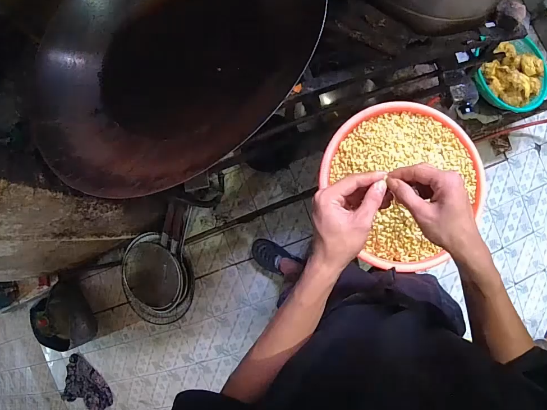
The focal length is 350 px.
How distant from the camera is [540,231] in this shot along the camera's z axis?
1352 mm

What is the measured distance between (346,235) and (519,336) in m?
0.257

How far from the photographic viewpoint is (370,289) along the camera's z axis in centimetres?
53.1

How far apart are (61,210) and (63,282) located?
91.9cm

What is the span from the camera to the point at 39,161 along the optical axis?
2.678 ft

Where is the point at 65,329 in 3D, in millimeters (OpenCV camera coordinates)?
(-1074, 607, 1430)

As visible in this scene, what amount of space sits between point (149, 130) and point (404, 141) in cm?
68.9

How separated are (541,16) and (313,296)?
1.945m

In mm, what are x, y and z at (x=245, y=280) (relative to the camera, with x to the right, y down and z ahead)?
(-134, 342, 1559)

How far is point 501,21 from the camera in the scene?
0.760 meters

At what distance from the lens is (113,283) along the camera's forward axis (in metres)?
1.680

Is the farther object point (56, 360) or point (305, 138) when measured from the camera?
point (56, 360)

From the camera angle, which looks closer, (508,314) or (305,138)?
(508,314)

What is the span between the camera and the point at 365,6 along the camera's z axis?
0.811m

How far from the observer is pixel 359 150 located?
0.732 m

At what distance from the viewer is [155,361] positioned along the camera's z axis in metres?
1.600

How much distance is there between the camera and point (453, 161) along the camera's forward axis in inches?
27.70

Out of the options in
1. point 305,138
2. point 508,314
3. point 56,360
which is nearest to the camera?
point 508,314

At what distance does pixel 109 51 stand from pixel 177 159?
53.7cm

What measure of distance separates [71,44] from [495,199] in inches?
74.78

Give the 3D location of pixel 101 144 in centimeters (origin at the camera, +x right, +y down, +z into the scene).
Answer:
(-51.2, -16.8, 91.5)

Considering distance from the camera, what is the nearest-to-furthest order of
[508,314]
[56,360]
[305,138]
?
[508,314], [305,138], [56,360]
